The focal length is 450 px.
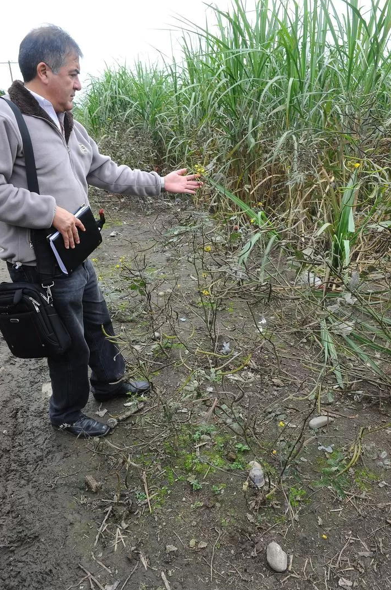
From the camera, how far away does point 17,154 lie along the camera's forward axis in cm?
173

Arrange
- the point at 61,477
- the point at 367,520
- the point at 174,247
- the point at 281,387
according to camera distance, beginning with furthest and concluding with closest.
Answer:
the point at 174,247 > the point at 281,387 > the point at 61,477 > the point at 367,520

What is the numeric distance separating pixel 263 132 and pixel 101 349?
224 cm

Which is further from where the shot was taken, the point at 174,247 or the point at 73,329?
the point at 174,247

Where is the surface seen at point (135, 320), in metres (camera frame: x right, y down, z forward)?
(-0.41, 0.18, 3.08)

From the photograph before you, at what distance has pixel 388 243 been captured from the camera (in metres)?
2.18

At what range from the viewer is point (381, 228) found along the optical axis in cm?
229

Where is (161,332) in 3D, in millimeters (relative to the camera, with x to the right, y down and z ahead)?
(-183, 203, 2395)

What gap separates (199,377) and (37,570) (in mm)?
1032

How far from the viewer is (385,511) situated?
1698 mm

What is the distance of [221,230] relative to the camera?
3293 millimetres

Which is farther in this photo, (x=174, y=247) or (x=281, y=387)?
(x=174, y=247)

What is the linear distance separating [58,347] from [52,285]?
27 centimetres

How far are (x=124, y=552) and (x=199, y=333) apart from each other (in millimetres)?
1401

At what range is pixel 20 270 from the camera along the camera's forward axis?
1.89m

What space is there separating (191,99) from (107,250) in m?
1.66

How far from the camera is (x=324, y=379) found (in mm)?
2186

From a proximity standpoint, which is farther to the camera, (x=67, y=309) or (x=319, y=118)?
(x=319, y=118)

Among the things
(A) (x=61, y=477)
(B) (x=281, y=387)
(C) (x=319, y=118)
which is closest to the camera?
(A) (x=61, y=477)

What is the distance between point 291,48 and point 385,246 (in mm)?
1675

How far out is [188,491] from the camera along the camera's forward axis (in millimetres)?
1843

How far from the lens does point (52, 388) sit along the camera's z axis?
7.04ft

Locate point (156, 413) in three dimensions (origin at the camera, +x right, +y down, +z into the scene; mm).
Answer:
(-194, 588, 2221)
